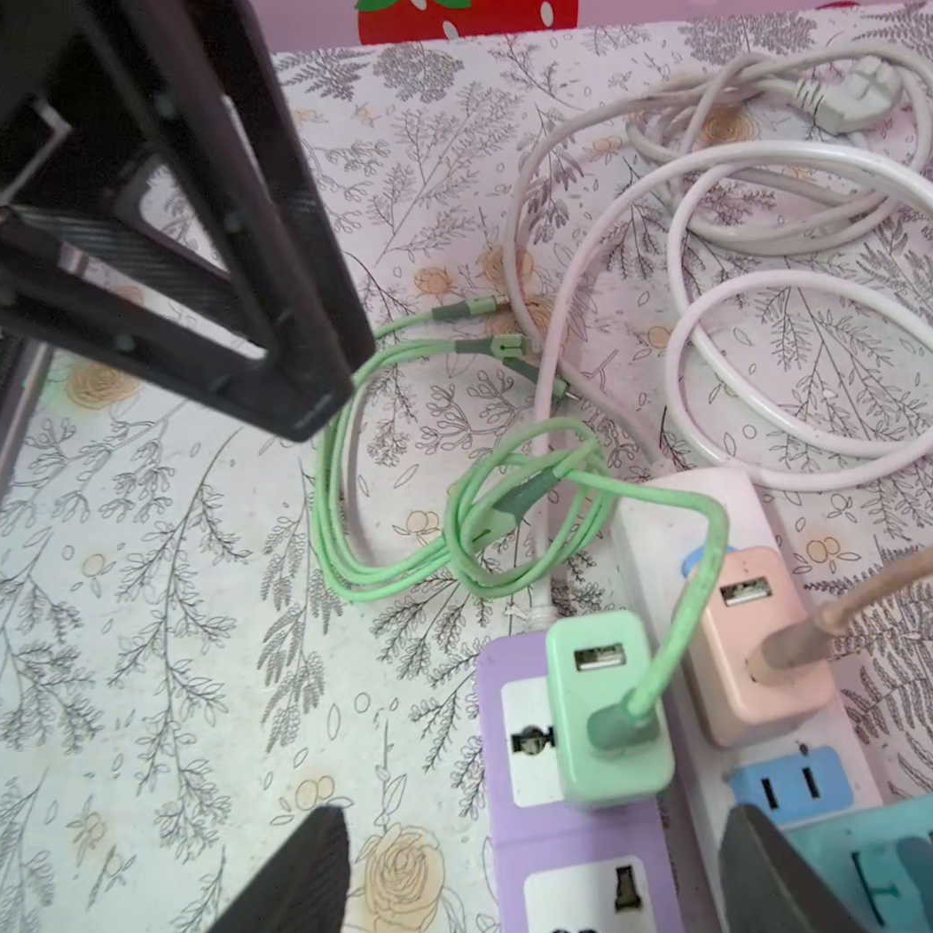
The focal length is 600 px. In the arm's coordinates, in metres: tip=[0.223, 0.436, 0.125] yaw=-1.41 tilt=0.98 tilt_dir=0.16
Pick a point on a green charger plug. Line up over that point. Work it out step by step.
Green charger plug: pixel (603, 705)
Going straight down, the gripper lands at: (526, 852)
Offset right in the image ≈ 0.019 m
Offset up in the image ≈ 0.028 m
Image right, in the arm's axes = (cos(yaw), sin(yaw)) = (cos(-1.41), sin(-1.41)) = (0.160, -0.987)
Image up, in the arm's axes = (-sin(yaw), cos(yaw)) = (0.987, 0.160)
Move = offset right * image right + offset up * image up = 0.019 * (0.160, -0.987) + 0.028 * (0.987, 0.160) = (0.031, -0.014) m
Goal = tip + move = (0.223, 0.436) + (0.031, -0.014) = (0.254, 0.422) m
Distance to move = sqrt(0.031^2 + (-0.014)^2) = 0.034 m
Lined up already (within 0.02 m)? 0.034 >= 0.02, so no
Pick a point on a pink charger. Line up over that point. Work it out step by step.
Pink charger: pixel (761, 649)
Going straight down, the gripper lands at: (526, 852)
Offset right in the image ≈ 0.055 m
Offset up in the image ≈ 0.038 m
Image right, in the arm's axes = (cos(yaw), sin(yaw)) = (cos(-1.41), sin(-1.41)) = (0.160, -0.987)
Image up, in the arm's axes = (-sin(yaw), cos(yaw)) = (0.987, 0.160)
Move = offset right * image right + offset up * image up = 0.055 * (0.160, -0.987) + 0.038 * (0.987, 0.160) = (0.046, -0.048) m
Goal = tip + move = (0.223, 0.436) + (0.046, -0.048) = (0.269, 0.388) m
Distance to move = sqrt(0.046^2 + (-0.048)^2) = 0.066 m
Lined up already (within 0.02 m)? 0.066 >= 0.02, so no
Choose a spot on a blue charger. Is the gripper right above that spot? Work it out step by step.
Blue charger: pixel (889, 871)
Going straight down, the gripper lands at: (526, 852)
Offset right in the image ≈ 0.073 m
Offset up in the image ≈ -0.004 m
Image right, in the arm's axes = (cos(yaw), sin(yaw)) = (cos(-1.41), sin(-1.41)) = (0.160, -0.987)
Image up, in the arm's axes = (-sin(yaw), cos(yaw)) = (0.987, 0.160)
Move = offset right * image right + offset up * image up = 0.073 * (0.160, -0.987) + (-0.004) * (0.987, 0.160) = (0.008, -0.073) m
Goal = tip + move = (0.223, 0.436) + (0.008, -0.073) = (0.231, 0.363) m
Distance to move = sqrt(0.008^2 + (-0.073)^2) = 0.073 m
Lined up (within 0.02 m)? 0.073 >= 0.02, so no
